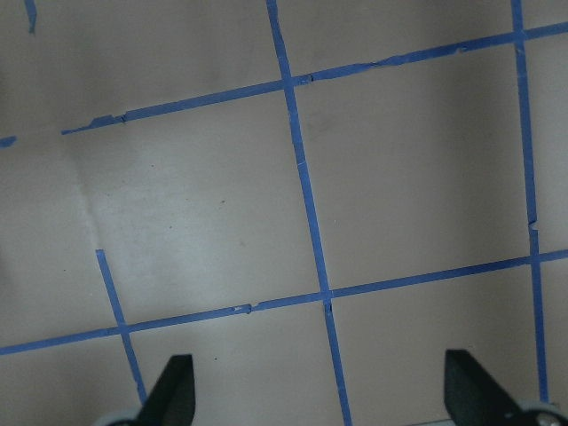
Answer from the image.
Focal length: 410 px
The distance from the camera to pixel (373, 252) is 46.5 cm.
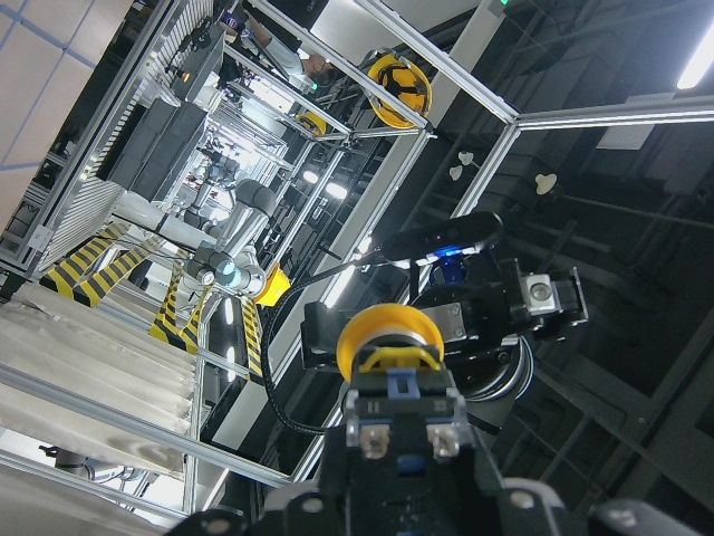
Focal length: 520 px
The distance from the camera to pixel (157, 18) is 163.5 cm.
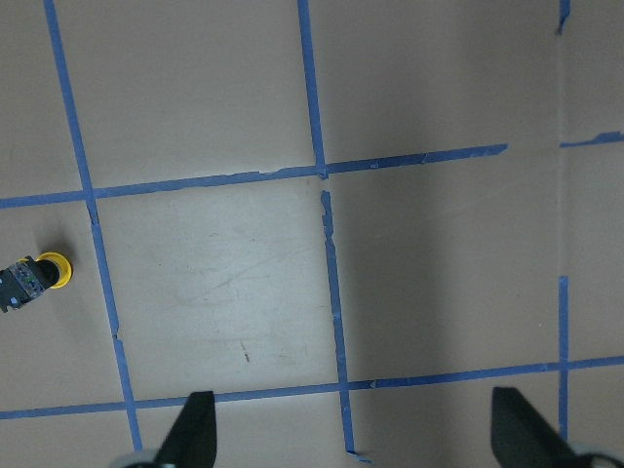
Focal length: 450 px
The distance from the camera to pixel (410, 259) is 47.2 cm.
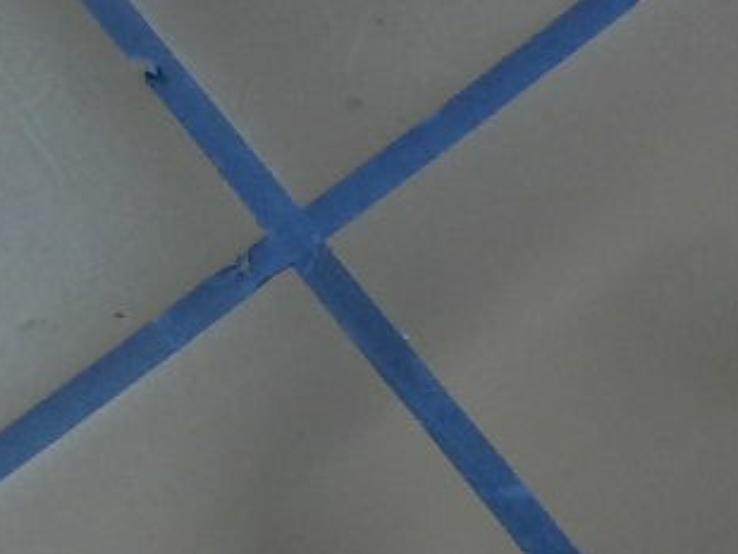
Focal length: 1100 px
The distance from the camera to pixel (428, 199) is 27.6 cm.
